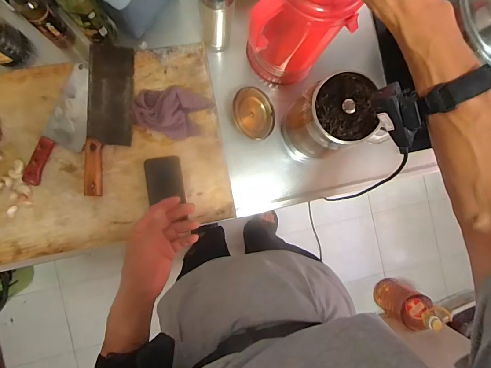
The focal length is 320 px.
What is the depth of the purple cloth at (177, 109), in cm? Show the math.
Opposite edges: (132, 106), (214, 106)
True span parallel to the image plane ≈ 17.5 cm
Apparent span = 214 − 132 = 82 px
Distance = focal length × true span ÷ apparent span = 320 × 17.5 ÷ 82 = 68.3 cm
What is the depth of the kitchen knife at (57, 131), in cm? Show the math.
Opposite edges: (87, 68), (32, 185)
True span parallel to the image plane ≈ 27.4 cm
Apparent span = √((87 − 32)² + (185 − 68)²) = 129 px
Distance = focal length × true span ÷ apparent span = 320 × 27.4 ÷ 129 = 68.0 cm
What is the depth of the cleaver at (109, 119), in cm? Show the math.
Opposite edges: (110, 44), (101, 196)
True span parallel to the image plane ≈ 31.2 cm
Apparent span = √((110 − 101)² + (196 − 44)²) = 152 px
Distance = focal length × true span ÷ apparent span = 320 × 31.2 ÷ 152 = 65.7 cm
